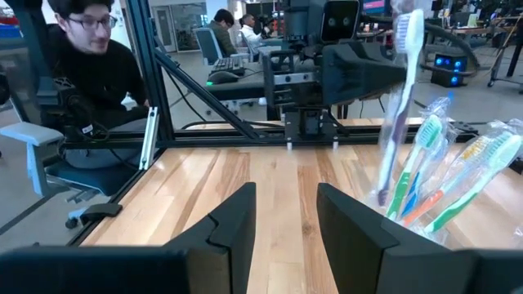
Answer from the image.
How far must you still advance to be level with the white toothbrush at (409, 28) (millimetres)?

roughly 120 mm

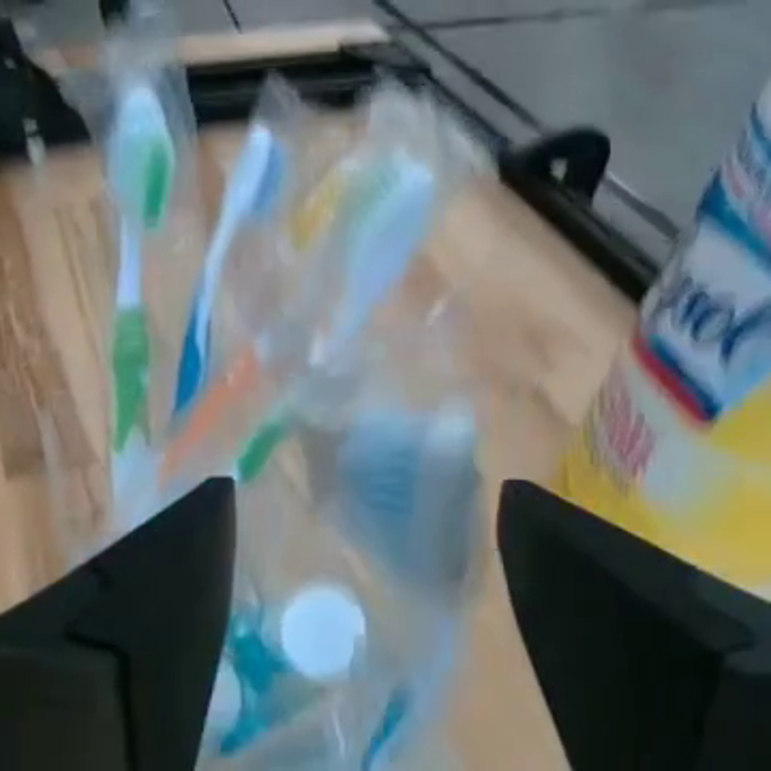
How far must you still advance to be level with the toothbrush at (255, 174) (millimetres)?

roughly 144 mm

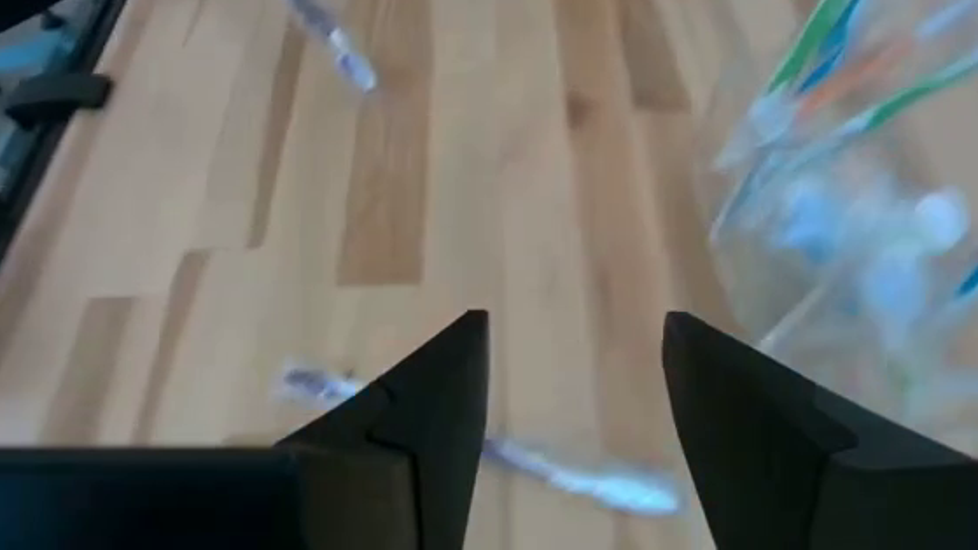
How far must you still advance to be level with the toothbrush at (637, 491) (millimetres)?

roughly 100 mm

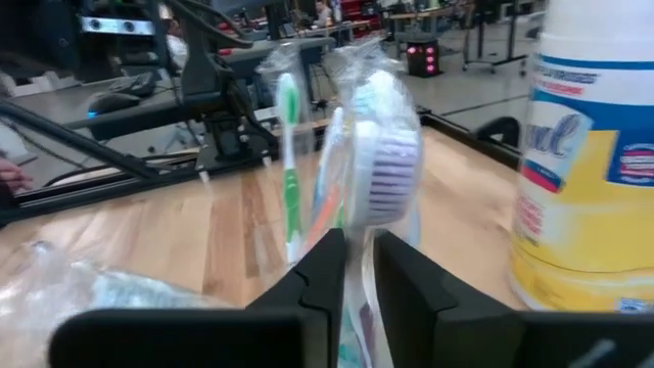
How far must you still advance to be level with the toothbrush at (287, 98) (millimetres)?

roughly 108 mm

